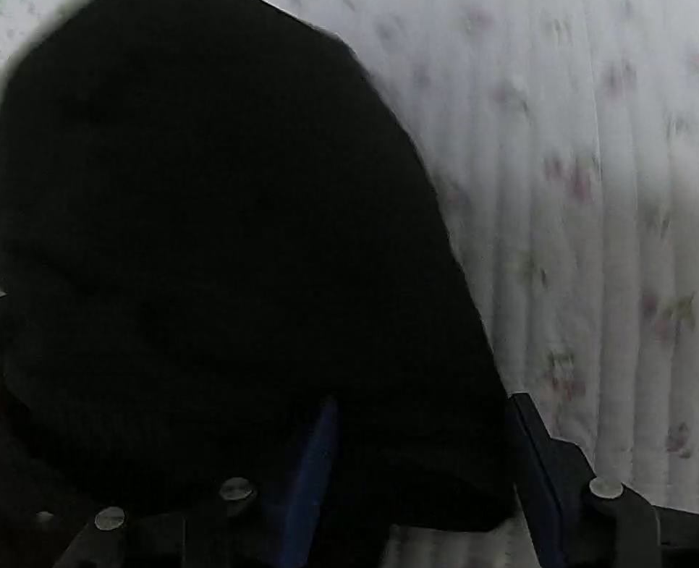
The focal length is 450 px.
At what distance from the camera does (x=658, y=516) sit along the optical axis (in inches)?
2.31

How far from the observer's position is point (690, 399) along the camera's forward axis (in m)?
0.073

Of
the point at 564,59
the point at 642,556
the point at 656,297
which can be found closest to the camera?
the point at 642,556

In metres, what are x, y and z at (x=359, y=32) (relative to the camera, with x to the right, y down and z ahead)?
(0.001, -0.084, 0.132)

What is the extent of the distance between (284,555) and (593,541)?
2.12 inches

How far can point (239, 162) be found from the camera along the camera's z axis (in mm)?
114

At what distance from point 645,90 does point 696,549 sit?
11.2 cm

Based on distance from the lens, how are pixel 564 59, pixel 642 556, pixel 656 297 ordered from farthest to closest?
pixel 564 59 > pixel 656 297 > pixel 642 556

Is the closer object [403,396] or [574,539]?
[574,539]

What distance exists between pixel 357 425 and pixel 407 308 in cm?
3.3

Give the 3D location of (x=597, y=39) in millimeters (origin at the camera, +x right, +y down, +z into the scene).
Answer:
(69, -74, 101)

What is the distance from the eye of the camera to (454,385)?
107 mm

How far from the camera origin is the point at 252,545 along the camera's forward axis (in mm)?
67

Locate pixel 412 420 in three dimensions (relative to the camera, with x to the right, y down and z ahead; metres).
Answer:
(0.015, 0.034, 0.107)

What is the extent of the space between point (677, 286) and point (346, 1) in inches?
5.59

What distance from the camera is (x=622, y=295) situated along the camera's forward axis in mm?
85

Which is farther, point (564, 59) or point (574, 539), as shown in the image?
point (564, 59)

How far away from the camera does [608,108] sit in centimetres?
9.6

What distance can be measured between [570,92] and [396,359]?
0.279 feet

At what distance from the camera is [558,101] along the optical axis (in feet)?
0.332

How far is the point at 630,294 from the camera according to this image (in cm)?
8.4

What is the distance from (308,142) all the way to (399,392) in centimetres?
7.0

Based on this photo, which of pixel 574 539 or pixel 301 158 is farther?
pixel 301 158
